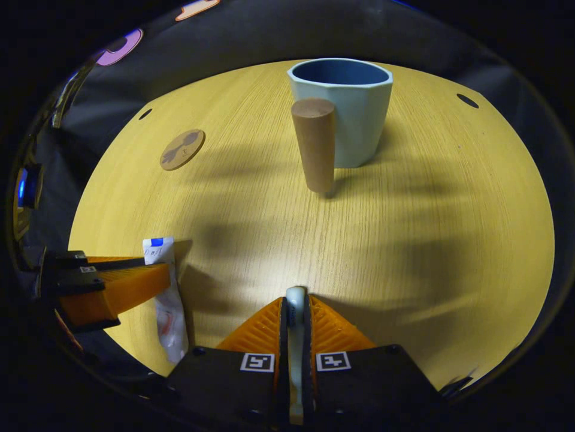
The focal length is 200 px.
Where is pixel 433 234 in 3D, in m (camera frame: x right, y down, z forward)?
(0.123, 0.016, 0.128)

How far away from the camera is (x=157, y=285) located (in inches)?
5.12

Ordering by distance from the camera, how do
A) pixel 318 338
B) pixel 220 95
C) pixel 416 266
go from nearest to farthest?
pixel 318 338
pixel 416 266
pixel 220 95

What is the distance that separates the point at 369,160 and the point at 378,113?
0.065 metres

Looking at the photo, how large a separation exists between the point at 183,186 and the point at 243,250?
12.4 cm

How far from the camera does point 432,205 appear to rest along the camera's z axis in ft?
0.446

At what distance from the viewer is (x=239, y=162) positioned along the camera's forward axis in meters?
0.199

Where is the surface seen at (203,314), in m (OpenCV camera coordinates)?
(-0.079, 0.103, 0.145)

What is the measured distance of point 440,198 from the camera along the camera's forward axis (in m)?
0.136

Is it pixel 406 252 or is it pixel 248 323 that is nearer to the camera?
pixel 248 323

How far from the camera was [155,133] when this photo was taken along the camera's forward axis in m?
0.289

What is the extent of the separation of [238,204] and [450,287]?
0.698 feet

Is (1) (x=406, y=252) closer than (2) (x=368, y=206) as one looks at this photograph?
Yes

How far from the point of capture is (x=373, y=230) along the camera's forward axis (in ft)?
0.466

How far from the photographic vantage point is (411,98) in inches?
7.57

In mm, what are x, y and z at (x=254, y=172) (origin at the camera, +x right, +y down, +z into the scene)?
(-34, -50, 189)

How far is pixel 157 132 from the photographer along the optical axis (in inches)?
11.33

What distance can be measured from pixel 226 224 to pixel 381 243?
0.452 feet

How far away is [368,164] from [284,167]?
0.265 ft

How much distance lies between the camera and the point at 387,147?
167mm

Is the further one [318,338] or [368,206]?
[368,206]

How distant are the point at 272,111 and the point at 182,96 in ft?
1.116

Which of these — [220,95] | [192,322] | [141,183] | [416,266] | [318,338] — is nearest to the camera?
[318,338]
